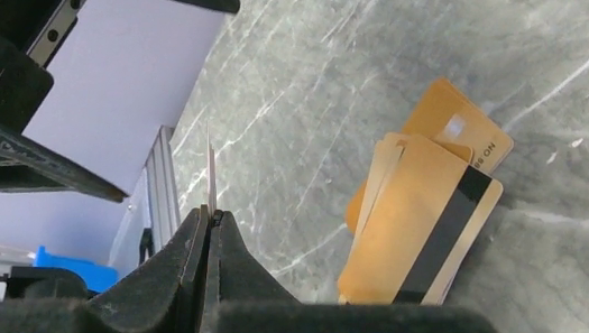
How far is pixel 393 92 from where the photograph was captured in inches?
10.12

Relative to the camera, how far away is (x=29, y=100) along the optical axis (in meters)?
0.212

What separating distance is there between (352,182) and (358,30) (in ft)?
0.305

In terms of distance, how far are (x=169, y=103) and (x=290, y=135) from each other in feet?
1.030

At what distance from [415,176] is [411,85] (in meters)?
0.052

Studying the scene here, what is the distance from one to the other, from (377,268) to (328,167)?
0.268 feet

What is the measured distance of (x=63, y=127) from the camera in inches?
23.34

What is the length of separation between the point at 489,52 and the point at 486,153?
0.044 meters

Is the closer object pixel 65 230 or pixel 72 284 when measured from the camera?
pixel 72 284

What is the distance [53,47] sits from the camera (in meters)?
0.220

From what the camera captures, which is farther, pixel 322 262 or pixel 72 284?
pixel 72 284

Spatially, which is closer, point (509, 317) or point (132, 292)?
point (132, 292)

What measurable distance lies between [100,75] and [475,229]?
19.58 inches

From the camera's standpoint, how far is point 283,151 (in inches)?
13.56

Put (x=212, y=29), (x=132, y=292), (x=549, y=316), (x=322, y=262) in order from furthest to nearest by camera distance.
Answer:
1. (x=212, y=29)
2. (x=322, y=262)
3. (x=549, y=316)
4. (x=132, y=292)

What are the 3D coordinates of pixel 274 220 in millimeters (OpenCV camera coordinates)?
(-15, 37, 334)

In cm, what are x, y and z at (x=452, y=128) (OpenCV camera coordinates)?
(6.6, -1.6, 21.7)

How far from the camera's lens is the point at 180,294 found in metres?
0.080

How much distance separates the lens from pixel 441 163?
0.688 ft

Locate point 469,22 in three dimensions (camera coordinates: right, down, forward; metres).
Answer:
(0.076, -0.063, 0.224)

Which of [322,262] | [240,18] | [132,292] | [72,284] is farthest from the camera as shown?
[240,18]

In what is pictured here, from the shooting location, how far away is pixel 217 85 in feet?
1.607

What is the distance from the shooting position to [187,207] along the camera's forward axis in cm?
49.0
